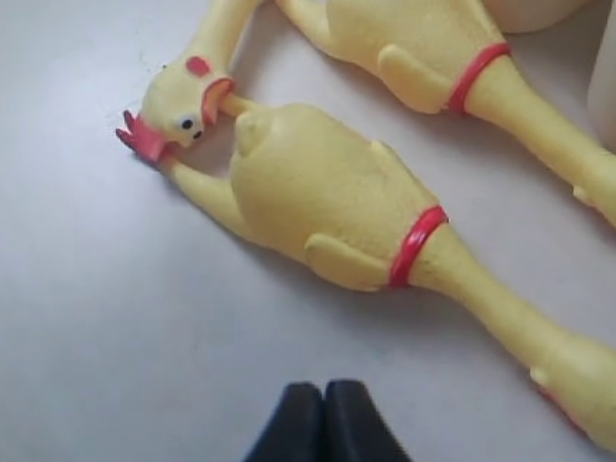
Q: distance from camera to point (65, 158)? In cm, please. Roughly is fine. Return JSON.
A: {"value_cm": 49}
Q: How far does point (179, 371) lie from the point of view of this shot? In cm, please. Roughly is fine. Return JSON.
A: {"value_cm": 42}
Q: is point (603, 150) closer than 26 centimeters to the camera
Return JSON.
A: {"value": false}
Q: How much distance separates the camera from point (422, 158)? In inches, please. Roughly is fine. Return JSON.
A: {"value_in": 18}
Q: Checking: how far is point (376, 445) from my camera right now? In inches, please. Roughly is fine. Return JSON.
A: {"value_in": 4}
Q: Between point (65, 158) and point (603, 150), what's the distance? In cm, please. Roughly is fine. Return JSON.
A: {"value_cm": 34}
